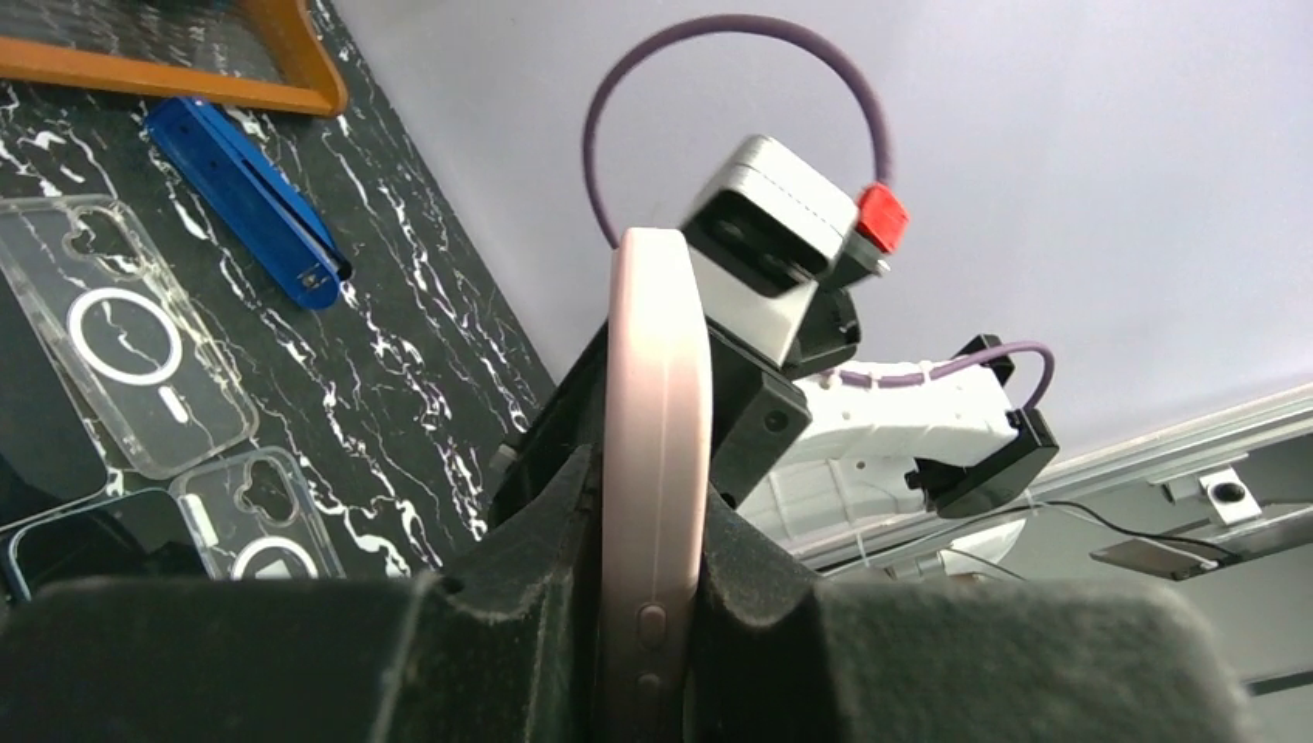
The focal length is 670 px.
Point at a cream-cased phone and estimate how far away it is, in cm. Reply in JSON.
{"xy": [658, 347], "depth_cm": 8.7}
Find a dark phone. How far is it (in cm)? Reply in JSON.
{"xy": [121, 537], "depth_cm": 30.3}
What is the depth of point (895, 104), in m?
0.679
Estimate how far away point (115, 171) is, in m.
0.384
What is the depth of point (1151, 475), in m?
0.767
